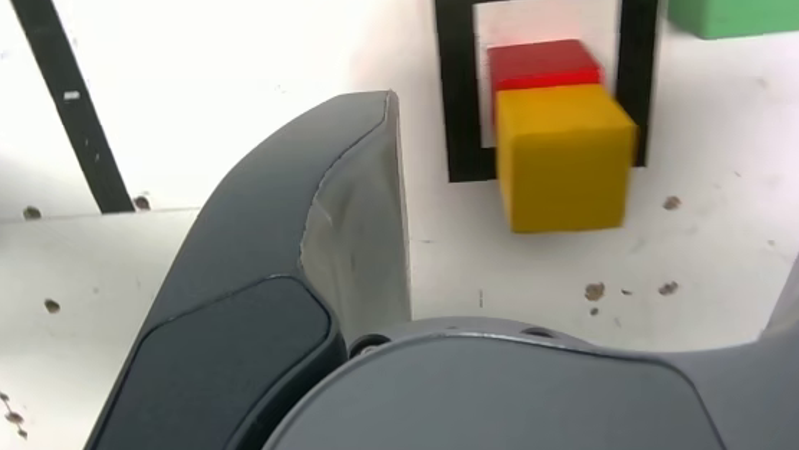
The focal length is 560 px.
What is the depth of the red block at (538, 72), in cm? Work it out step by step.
Physical size ≈ 4.1 cm
Endpoints: (490, 77), (599, 66)
Size in the image = √((599 - 490)² + (77 - 66)²) = 110 px
Distance = focal length × physical size / size in the image = 560 × 4.1 / 110 = 20.9 cm
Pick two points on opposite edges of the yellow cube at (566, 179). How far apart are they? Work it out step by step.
Physical size ≈ 5.2 cm
Endpoints: (565, 87), (568, 229)
Size in the image = √((568 - 565)² + (229 - 87)²) = 142 px
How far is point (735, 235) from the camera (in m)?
0.290
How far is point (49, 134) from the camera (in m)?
0.284
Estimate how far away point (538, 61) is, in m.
0.229
